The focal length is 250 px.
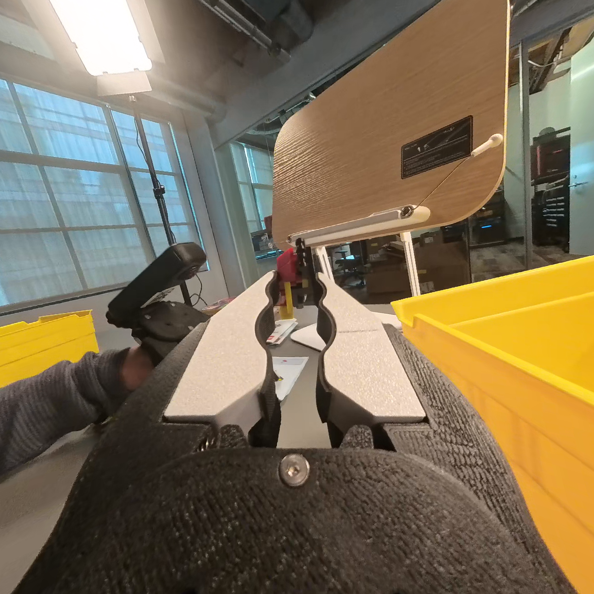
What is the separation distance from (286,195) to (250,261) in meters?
3.578

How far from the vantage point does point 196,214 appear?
3631 millimetres

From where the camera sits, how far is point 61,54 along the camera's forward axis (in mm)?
775

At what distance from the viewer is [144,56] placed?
82.6cm

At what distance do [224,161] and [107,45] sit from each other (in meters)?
3.090

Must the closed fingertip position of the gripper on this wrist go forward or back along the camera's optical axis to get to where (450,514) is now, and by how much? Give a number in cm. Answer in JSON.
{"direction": "back", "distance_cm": 10.9}

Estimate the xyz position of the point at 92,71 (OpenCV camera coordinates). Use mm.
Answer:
(-683, -752, 831)

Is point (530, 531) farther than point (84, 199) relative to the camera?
No

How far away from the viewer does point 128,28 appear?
2.539 feet

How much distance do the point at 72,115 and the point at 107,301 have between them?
196.1 centimetres

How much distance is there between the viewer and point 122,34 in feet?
2.560

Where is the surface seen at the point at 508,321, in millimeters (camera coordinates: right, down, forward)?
(150, 18, 176)

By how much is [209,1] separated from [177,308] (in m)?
2.903

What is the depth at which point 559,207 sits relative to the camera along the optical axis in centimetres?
354.9

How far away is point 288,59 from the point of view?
261.2 centimetres

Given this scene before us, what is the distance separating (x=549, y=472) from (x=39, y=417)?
0.368m

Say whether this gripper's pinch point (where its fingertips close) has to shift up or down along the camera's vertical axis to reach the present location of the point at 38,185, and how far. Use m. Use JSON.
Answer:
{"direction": "up", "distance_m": 1.046}

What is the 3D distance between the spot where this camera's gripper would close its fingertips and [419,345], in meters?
0.088

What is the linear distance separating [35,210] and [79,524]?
11.285ft

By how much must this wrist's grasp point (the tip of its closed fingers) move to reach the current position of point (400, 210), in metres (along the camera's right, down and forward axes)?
(0.113, -0.080, 0.117)

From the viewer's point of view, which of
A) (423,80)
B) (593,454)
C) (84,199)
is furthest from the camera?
(84,199)

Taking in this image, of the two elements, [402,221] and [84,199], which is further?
[84,199]

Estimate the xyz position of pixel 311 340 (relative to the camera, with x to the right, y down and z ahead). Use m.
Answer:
(0.023, 0.069, 0.400)

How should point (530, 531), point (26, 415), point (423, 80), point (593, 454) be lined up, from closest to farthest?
point (530, 531), point (593, 454), point (26, 415), point (423, 80)

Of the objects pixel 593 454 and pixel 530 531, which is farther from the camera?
pixel 593 454

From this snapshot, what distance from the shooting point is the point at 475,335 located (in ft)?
0.582

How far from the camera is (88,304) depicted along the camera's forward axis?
8.420 ft
